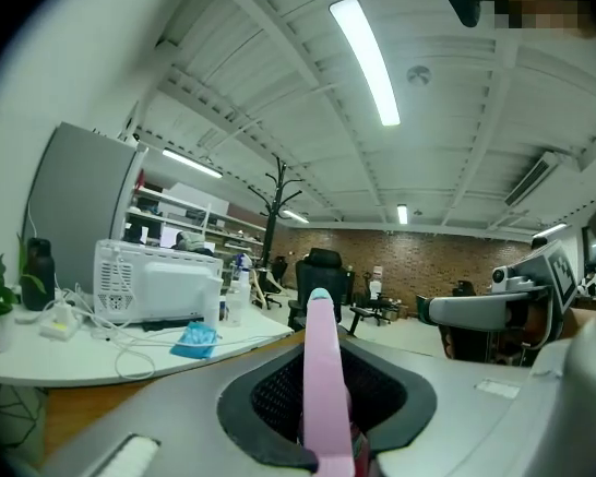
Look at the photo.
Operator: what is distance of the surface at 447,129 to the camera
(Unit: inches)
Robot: Around 52.0 in.
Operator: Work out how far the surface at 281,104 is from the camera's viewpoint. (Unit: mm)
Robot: Around 1734 mm.
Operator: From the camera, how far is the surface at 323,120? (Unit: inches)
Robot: Around 74.7 in.
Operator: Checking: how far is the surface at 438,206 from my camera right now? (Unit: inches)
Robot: Around 118.2 in.
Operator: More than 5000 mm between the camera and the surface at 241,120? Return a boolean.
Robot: False
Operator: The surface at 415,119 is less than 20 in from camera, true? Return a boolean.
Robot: False
